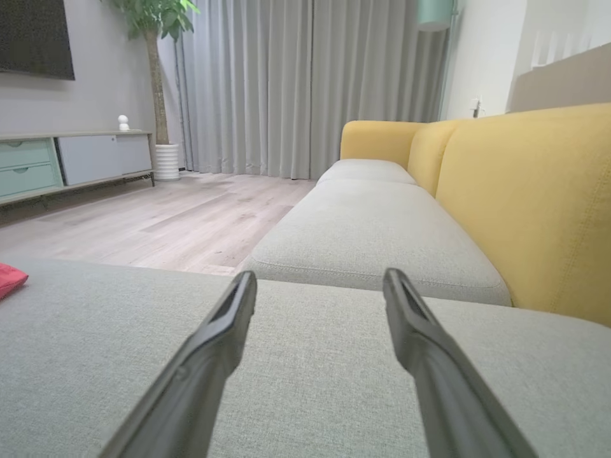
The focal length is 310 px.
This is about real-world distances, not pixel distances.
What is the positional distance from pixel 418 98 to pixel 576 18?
6.550ft

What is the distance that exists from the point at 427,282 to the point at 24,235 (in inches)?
82.18

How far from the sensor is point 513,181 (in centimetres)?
71.4

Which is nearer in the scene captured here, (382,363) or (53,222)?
(382,363)

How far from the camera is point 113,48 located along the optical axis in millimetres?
2895

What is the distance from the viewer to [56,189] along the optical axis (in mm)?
2092

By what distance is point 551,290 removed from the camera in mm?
535

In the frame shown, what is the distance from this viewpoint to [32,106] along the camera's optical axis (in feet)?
7.378

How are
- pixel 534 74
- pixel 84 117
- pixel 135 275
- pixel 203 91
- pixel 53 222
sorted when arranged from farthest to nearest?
1. pixel 203 91
2. pixel 84 117
3. pixel 53 222
4. pixel 534 74
5. pixel 135 275

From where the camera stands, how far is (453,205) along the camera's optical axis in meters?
1.191

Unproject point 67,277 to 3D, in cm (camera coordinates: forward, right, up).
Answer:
(48.0, -36.4, -7.5)

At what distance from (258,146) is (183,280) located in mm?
3554

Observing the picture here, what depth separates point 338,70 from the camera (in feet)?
11.301

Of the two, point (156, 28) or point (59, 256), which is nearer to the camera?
point (59, 256)

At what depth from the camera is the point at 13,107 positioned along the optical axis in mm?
2121

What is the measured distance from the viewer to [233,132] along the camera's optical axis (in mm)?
3854

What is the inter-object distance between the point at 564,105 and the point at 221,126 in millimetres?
3453

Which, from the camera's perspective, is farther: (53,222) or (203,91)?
(203,91)

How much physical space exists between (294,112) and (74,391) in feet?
12.028

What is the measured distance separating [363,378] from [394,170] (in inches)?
74.48

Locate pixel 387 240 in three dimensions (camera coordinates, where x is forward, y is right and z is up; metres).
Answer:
(0.717, 0.190, -0.028)

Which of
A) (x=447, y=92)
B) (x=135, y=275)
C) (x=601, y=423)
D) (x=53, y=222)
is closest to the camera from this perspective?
(x=601, y=423)

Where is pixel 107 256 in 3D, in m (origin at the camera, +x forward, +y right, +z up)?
(1.472, -0.919, -0.130)
